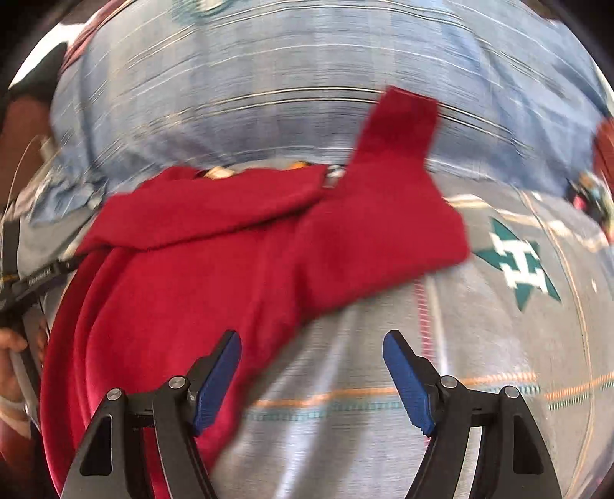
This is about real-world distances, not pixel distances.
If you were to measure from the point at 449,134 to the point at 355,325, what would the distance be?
0.293m

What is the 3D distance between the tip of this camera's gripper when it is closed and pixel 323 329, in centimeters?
3.3

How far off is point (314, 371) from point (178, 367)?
96 mm

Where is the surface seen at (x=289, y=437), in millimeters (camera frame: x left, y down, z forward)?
(11, 105, 116)

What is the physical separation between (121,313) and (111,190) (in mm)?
417

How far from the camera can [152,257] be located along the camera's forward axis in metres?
0.203

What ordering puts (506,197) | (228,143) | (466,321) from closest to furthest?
(466,321) → (506,197) → (228,143)

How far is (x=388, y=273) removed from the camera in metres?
0.165

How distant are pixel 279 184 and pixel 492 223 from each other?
22.3cm

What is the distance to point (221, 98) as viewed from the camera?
0.266 meters

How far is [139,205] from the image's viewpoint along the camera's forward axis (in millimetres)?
249

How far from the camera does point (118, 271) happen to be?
7.81 inches

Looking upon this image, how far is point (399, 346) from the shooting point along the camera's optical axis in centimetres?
8.9

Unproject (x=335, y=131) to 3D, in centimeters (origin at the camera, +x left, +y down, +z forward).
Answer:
(-3.8, -18.2, 28.6)

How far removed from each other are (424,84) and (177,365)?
1.321 ft

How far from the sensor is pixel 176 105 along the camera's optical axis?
0.883 feet

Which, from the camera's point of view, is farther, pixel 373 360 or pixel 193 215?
pixel 193 215

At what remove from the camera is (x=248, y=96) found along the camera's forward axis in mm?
264

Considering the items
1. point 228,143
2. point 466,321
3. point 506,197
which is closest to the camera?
point 466,321

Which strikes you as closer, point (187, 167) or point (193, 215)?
point (193, 215)

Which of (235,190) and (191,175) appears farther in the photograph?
(191,175)

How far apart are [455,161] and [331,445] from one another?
14.48 inches

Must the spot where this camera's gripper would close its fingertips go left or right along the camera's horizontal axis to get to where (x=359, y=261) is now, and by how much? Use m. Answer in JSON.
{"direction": "right", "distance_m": 0.037}

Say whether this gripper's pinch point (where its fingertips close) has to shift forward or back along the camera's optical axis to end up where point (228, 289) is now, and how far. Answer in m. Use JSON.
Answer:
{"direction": "forward", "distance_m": 0.039}

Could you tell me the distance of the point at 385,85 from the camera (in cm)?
22.9

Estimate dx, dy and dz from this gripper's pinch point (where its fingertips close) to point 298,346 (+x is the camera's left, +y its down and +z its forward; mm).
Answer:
(7, 18, 25)

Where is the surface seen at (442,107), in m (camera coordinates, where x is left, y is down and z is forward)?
(-0.182, -0.213, 0.228)
